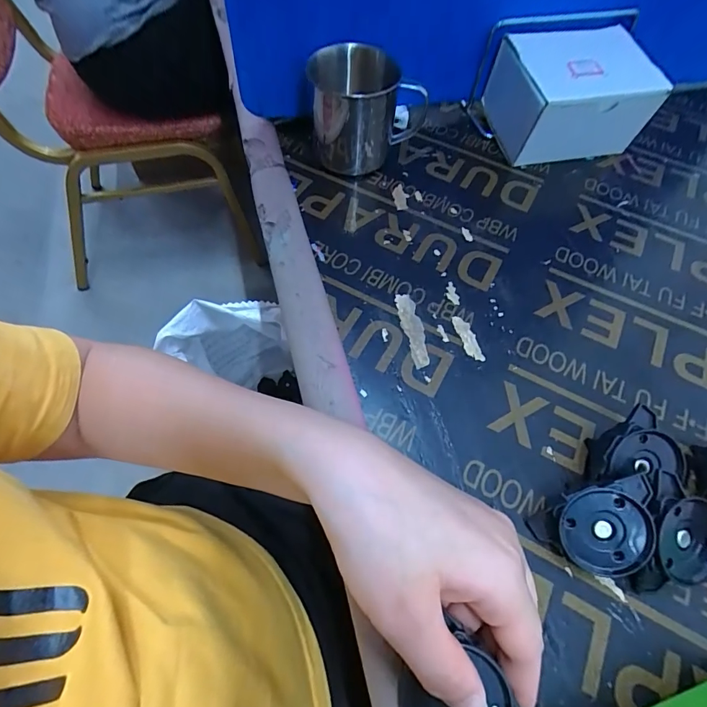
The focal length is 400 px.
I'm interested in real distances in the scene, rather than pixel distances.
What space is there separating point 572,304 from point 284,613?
0.305 m

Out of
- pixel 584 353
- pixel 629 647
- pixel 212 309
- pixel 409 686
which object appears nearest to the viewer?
pixel 409 686

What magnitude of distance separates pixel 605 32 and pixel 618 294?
0.760 ft

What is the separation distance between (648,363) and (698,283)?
0.093 m

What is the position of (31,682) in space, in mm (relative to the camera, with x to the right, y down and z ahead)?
(-149, 152, 186)

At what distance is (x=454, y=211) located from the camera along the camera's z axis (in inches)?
13.07

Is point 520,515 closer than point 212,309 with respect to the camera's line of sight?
Yes

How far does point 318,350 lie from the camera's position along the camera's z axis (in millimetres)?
252

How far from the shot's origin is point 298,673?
0.264 meters

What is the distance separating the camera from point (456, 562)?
0.148 m

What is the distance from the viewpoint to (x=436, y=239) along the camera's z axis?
0.318 meters

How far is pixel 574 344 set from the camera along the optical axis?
0.276m

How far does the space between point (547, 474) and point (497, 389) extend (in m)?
0.057

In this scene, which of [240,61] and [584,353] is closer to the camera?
[584,353]

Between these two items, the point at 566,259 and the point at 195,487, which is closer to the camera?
the point at 566,259

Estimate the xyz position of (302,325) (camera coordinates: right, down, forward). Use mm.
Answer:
(-33, -18, 264)

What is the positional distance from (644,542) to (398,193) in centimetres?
29.0

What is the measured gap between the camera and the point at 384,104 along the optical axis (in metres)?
0.346

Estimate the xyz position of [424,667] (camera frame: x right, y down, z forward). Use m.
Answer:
(0.026, 0.115, 0.147)

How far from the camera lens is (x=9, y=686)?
0.178 metres

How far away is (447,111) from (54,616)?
0.489m

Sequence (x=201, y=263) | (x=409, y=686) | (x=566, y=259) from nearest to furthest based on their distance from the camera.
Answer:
(x=409, y=686)
(x=566, y=259)
(x=201, y=263)

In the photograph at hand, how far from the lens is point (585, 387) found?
0.260 metres
